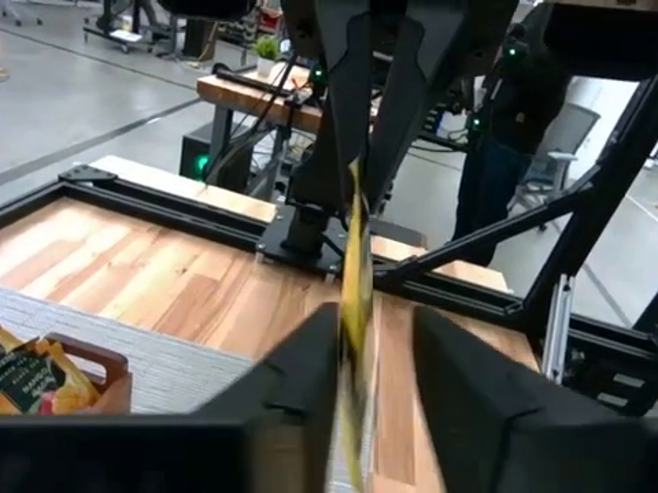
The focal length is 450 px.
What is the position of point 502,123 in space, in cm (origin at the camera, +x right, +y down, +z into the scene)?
(68.2, -48.2, 172.0)

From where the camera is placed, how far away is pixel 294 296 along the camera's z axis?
1.970ft

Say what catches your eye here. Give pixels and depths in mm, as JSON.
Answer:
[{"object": "packet", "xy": [354, 274], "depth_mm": 107}]

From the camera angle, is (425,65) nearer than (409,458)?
Yes

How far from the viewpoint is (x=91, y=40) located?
5610 mm

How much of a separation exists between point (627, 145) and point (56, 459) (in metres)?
0.636

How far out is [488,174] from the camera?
1.873 meters

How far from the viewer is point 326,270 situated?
2.127 ft

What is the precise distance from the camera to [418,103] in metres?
0.124

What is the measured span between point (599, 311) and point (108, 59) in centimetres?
529.3

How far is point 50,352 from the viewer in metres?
0.348

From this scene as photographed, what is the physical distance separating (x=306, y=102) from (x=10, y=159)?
1.987m

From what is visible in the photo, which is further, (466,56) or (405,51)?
(466,56)

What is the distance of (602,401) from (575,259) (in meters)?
0.252

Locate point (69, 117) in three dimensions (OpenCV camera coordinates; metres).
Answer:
(-1.937, -0.967, 3.359)

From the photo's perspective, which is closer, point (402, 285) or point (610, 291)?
point (402, 285)

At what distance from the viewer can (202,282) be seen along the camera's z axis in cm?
57.8

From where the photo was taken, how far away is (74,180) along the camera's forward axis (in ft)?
2.263
